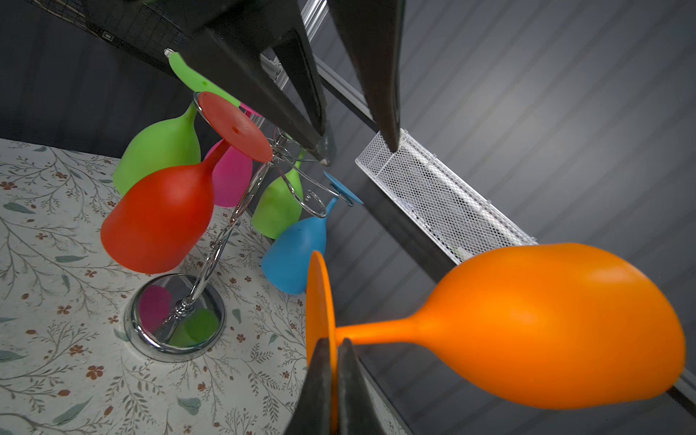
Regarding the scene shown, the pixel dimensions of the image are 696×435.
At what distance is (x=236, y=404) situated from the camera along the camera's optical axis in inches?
14.80

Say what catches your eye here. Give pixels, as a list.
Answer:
- orange plastic wine glass (546, 324)

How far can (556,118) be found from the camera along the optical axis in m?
0.466

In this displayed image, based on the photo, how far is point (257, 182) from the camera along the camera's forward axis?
0.363 metres

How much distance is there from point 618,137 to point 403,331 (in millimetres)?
584

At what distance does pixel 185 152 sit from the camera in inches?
12.28

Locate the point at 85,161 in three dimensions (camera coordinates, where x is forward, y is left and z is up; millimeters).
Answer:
(521, 534, 101)

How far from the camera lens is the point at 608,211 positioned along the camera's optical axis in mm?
433

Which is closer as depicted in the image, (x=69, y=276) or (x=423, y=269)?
(x=69, y=276)

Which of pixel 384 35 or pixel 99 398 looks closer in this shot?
pixel 384 35

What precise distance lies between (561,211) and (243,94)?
0.595 metres

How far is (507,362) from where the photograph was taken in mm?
108

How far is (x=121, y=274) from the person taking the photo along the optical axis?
0.406m

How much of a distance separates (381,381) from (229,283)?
444 mm

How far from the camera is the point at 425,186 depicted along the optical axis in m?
0.484

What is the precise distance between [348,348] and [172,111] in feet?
2.527

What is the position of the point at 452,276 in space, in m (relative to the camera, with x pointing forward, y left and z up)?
(0.135, -0.065, -0.033)

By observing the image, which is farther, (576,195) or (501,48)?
(501,48)
